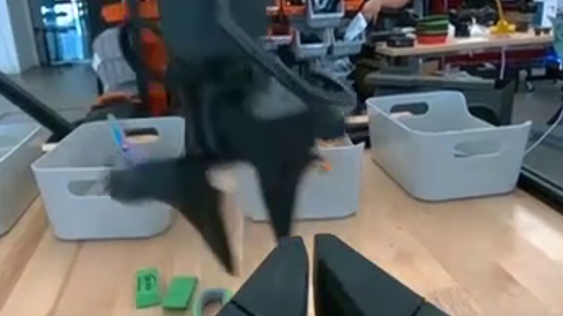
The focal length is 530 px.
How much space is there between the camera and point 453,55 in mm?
2545

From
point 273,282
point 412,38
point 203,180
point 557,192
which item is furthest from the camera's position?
point 412,38

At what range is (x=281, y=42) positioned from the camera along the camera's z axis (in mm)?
2336

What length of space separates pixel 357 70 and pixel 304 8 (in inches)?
14.27

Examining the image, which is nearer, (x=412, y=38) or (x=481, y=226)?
(x=481, y=226)

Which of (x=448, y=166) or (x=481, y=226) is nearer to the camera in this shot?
(x=481, y=226)

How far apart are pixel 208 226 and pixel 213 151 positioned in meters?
0.056

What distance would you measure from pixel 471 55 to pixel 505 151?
2.177m

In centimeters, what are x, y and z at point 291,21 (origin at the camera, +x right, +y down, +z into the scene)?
(3.8, -59.5, 231.0)

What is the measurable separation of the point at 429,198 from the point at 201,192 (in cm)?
32.8

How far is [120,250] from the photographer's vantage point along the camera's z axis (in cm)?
50.9

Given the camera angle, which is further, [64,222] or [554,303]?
[64,222]

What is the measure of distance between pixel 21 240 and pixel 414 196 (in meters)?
0.430

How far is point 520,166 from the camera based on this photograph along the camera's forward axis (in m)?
0.585

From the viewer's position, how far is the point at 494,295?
0.414 metres

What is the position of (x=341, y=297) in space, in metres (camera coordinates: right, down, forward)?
(0.009, 0.021, 0.080)

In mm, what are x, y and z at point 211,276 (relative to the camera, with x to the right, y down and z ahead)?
(-62, 104, 457)

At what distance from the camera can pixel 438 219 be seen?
0.545 metres

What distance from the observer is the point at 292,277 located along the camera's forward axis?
83 millimetres

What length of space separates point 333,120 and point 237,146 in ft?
0.215

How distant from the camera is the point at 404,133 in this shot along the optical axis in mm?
592

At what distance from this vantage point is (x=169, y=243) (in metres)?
0.517

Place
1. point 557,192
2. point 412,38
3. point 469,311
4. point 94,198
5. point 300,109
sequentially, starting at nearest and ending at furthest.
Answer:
1. point 300,109
2. point 469,311
3. point 94,198
4. point 557,192
5. point 412,38
